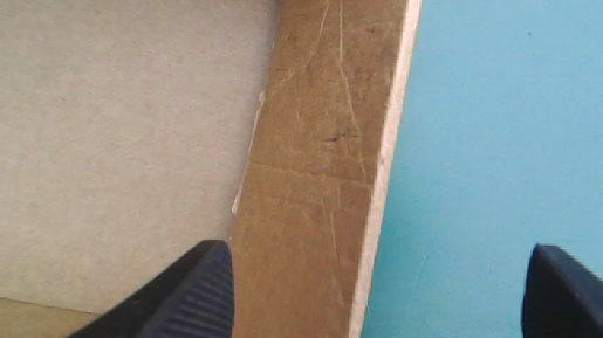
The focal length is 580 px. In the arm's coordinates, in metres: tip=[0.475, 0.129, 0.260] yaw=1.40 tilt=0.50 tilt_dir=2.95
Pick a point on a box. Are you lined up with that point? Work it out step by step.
Box: pixel (193, 23)
Spot straight below the gripper: (370, 241)
Offset right in the image ≈ -0.088 m
Offset up in the image ≈ 0.105 m
Image right, in the arm's axes = (cos(yaw), sin(yaw)) = (cos(1.40), sin(1.40)) = (0.170, 0.985)
Image up, in the arm's axes = (-sin(yaw), cos(yaw)) = (-0.985, 0.170)
Move = offset right × image right + offset up × image up = -0.088 × (0.170, 0.985) + 0.105 × (-0.985, 0.170) = (-0.118, -0.069) m
Target = tip + move = (0.475, 0.129) + (-0.118, -0.069) = (0.357, 0.060) m
Distance to move = √((-0.118)² + (-0.069)²) = 0.137 m
Lined up (within 0.02 m)? 0.137 ≥ 0.02, so no
